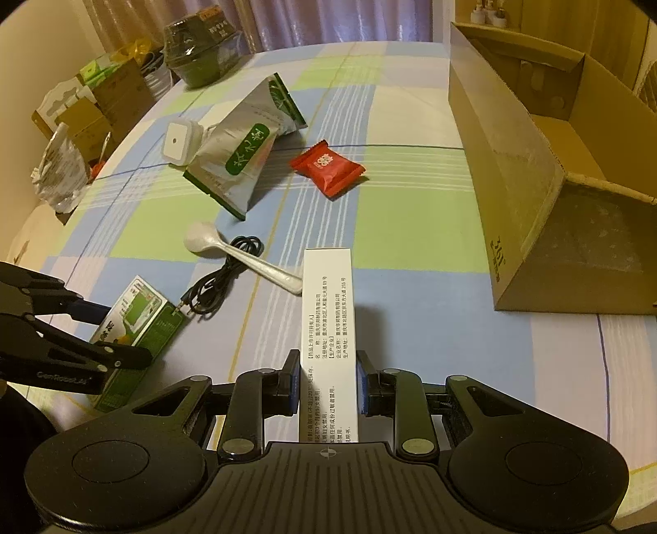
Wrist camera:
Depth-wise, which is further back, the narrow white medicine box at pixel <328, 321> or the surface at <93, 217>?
the surface at <93, 217>
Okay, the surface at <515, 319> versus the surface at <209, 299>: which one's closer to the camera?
The surface at <515, 319> sits closer.
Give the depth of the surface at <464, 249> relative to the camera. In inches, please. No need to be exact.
Maybe 10 inches.
